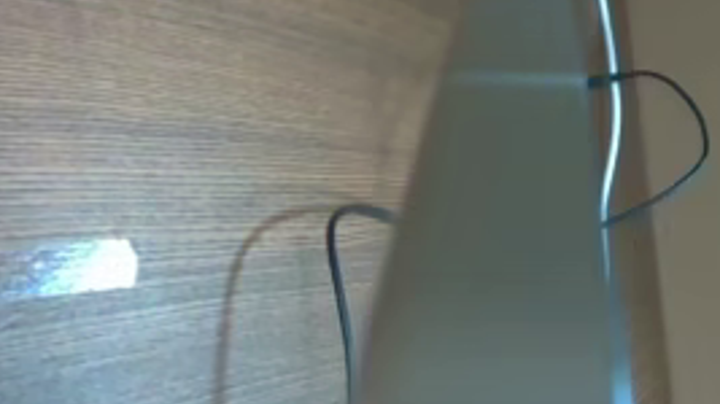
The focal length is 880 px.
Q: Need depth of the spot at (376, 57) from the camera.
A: About 51.9 cm
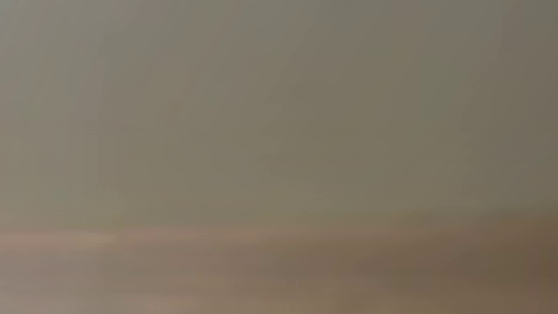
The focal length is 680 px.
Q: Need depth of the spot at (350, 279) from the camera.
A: About 53.0 cm
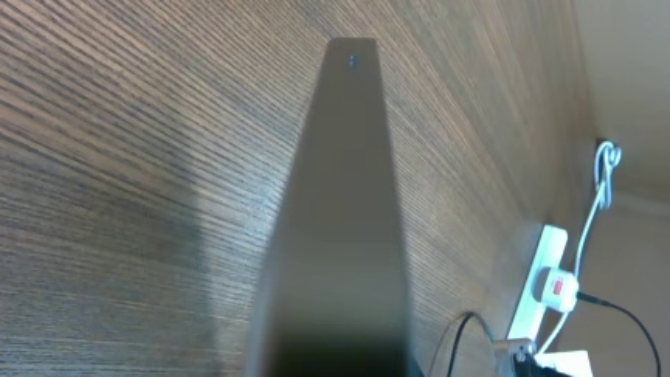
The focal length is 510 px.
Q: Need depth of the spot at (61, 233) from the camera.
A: About 16.1 cm
